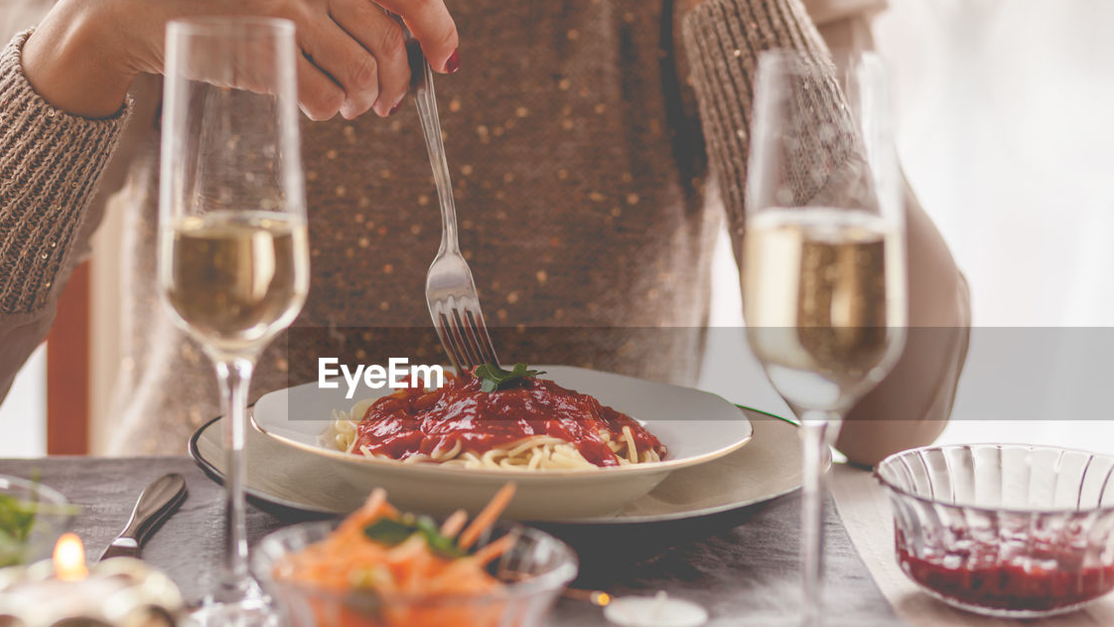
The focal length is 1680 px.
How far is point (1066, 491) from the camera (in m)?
0.728
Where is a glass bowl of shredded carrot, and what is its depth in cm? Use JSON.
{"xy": [414, 586], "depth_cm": 57.4}
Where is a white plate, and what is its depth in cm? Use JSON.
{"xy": [538, 492], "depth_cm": 71.1}
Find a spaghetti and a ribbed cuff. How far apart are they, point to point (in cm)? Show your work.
Spaghetti: pixel (494, 428), depth ~ 77.8 cm
Ribbed cuff: pixel (5, 188), depth ~ 86.3 cm
Gap in the image plane ~ 27.9 cm
Depth gap = 86.3 - 77.8 = 8.5 cm
Distance = sqrt(gap in the image plane**2 + depth gap**2) = sqrt(27.9**2 + 8.5**2) = 29.2 cm
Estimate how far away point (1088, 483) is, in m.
0.724
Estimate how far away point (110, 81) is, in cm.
83.5
